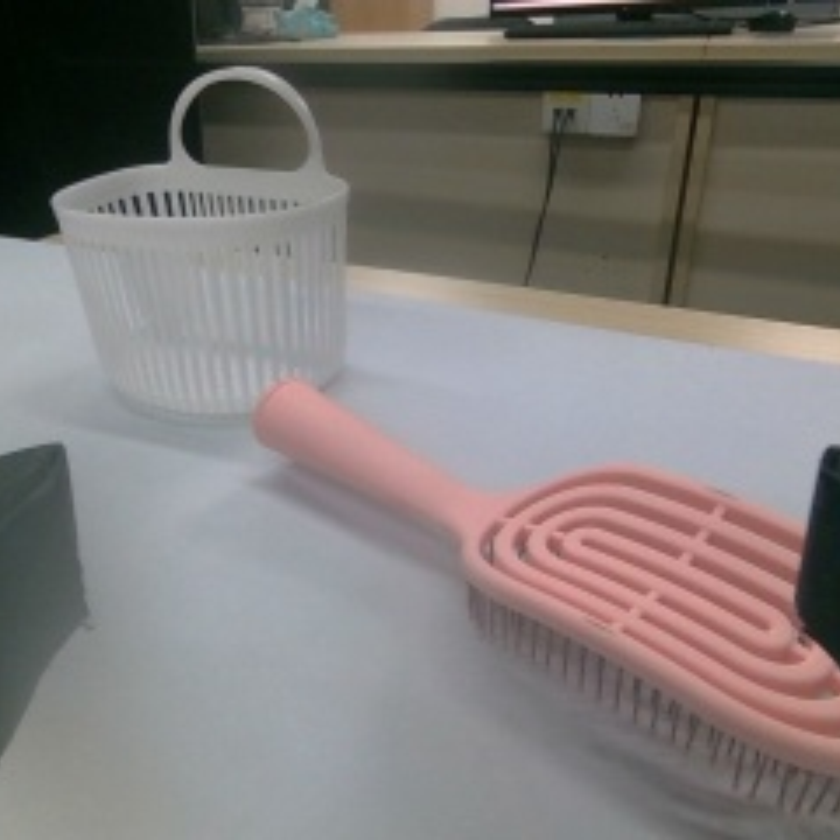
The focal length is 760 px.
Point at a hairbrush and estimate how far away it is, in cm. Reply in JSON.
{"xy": [607, 568], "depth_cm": 20.4}
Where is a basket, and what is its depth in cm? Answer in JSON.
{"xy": [208, 292], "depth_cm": 31.4}
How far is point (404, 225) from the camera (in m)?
1.65
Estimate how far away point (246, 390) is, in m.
0.34
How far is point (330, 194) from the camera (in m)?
0.35
